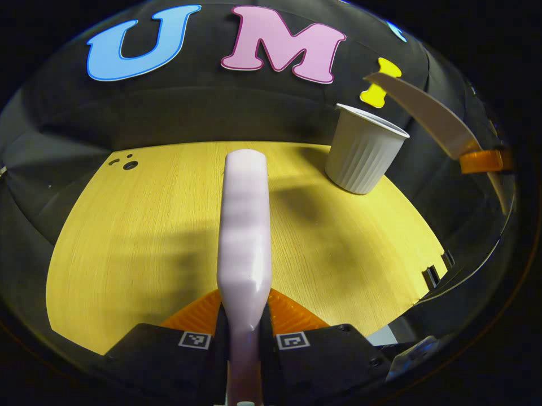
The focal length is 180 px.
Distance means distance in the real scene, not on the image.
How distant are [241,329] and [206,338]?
32mm

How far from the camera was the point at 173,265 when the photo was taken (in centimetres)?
24.6

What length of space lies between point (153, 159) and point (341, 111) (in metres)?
0.576

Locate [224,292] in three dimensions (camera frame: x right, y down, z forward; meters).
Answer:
(-0.026, 0.061, 0.094)

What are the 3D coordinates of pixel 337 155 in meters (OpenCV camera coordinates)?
(0.192, -0.150, 0.470)

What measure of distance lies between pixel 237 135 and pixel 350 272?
56.8cm

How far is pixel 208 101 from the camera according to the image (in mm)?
439

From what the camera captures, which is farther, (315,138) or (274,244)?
(315,138)

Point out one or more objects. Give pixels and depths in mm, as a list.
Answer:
- broom [245, 225]: 112 mm
- yellow wood-grain bench [135, 237]: 265 mm

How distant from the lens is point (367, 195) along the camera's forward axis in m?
0.500

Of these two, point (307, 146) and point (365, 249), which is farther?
point (307, 146)

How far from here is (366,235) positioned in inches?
14.82

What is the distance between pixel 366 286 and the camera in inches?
10.90

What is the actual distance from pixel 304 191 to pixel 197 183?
268 mm

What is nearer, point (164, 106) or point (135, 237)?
point (135, 237)

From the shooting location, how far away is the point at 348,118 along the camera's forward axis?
15.03 inches

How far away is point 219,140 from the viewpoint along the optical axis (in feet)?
1.908

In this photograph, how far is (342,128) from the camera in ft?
1.377
